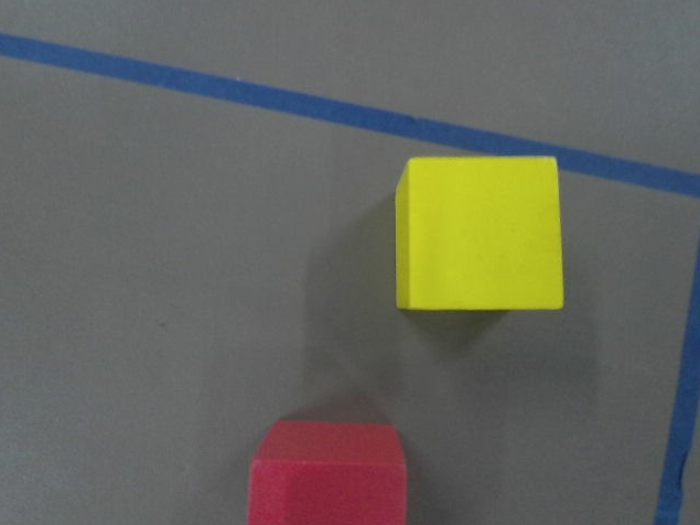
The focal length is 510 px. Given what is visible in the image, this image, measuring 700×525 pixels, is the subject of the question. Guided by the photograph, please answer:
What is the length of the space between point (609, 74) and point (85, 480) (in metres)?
0.280

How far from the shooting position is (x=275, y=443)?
170 millimetres

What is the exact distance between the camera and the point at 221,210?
0.715 ft

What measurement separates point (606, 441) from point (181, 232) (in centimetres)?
19.8

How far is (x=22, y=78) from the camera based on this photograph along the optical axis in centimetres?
22.3

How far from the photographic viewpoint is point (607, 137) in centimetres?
21.8

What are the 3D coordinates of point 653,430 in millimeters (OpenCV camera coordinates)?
(125, 69, 210)

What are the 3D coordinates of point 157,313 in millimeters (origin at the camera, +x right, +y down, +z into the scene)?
(-81, 22, 216)

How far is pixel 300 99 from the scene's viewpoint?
220mm

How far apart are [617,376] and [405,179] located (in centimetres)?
12.4

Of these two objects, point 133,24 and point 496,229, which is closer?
point 496,229

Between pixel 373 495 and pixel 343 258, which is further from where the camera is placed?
pixel 343 258

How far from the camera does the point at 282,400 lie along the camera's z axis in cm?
21.2

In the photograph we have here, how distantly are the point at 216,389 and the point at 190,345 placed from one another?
2.2 cm

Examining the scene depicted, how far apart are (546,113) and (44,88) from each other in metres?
0.217

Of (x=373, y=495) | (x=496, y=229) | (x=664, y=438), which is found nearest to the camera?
(x=373, y=495)

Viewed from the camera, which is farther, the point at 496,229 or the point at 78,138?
the point at 78,138

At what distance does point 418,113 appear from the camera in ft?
0.720

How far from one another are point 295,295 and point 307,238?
0.95 inches

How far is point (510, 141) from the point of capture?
0.218 m

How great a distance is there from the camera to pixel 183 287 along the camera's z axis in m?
0.216

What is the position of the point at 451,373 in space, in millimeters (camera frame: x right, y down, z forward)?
(42, 46, 212)

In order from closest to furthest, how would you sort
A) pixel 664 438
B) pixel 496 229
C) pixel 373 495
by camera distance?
1. pixel 373 495
2. pixel 496 229
3. pixel 664 438
